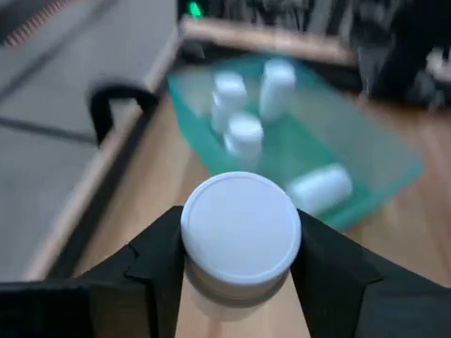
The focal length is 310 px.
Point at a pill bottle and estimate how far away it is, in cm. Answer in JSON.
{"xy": [241, 234], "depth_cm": 9.0}
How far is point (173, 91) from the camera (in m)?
0.383
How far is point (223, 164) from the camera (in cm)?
33.4
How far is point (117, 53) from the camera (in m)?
2.336
